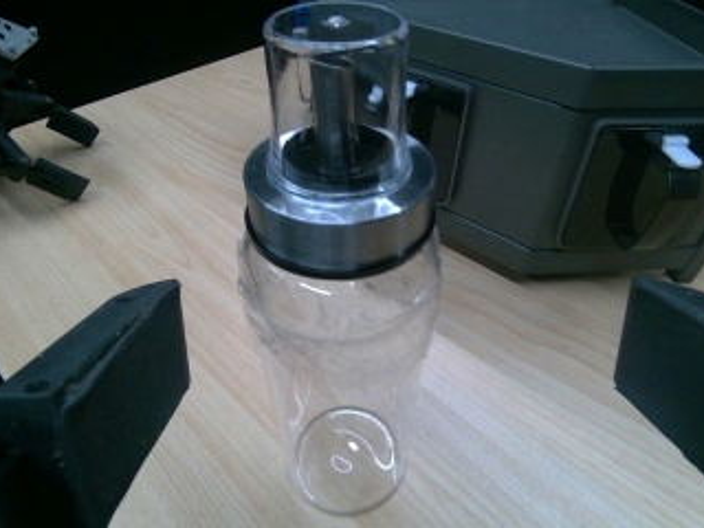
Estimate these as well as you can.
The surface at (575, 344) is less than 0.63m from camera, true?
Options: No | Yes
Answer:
Yes
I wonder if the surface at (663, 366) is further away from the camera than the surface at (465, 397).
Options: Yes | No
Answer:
No
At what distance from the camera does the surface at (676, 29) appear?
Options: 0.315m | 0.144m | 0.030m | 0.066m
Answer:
0.315m
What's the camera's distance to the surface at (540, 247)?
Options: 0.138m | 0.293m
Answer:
0.293m
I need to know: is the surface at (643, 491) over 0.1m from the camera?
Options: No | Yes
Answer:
Yes
